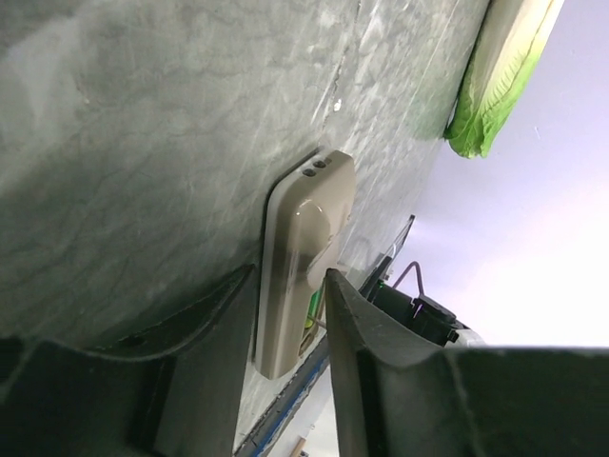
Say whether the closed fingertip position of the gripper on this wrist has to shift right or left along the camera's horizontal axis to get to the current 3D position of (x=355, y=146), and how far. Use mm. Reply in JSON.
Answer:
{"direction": "right", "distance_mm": 35}

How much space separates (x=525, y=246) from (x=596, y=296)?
150 mm

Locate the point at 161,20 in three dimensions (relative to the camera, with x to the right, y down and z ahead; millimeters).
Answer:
(-26, -38, 67)

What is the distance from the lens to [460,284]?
802 mm

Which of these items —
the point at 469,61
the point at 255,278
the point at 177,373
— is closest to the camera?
the point at 177,373

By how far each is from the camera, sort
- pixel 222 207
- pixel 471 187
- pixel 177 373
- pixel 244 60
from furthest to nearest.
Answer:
pixel 471 187, pixel 222 207, pixel 244 60, pixel 177 373

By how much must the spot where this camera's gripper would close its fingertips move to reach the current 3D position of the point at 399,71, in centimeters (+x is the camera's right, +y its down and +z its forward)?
(6.3, -11.2, 7.0)

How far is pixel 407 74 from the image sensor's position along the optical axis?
0.240 meters

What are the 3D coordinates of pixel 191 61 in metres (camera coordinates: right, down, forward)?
(-0.023, -0.035, 0.077)

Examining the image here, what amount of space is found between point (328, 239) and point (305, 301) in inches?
1.39

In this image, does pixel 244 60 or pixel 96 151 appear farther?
pixel 244 60

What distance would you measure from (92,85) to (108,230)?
3.0 centimetres

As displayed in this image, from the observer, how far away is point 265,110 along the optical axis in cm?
11.1

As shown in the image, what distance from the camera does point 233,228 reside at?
125 mm

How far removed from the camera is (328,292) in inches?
4.80

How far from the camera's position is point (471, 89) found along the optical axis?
0.509m

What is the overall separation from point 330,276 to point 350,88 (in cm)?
8.6

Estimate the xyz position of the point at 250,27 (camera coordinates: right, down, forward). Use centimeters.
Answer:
(-1.3, -4.9, 8.9)

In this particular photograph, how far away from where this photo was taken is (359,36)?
0.147 m

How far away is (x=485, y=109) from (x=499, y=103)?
0.018m

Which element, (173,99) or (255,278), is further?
(255,278)

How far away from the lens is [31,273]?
0.217 ft

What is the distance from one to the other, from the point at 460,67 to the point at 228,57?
1.456 feet

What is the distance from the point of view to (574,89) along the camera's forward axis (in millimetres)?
600

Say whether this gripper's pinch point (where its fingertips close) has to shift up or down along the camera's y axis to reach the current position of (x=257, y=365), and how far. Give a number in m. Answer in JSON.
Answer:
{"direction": "down", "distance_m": 0.053}

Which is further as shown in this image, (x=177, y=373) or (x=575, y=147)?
(x=575, y=147)

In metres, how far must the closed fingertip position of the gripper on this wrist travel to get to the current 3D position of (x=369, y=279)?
0.432
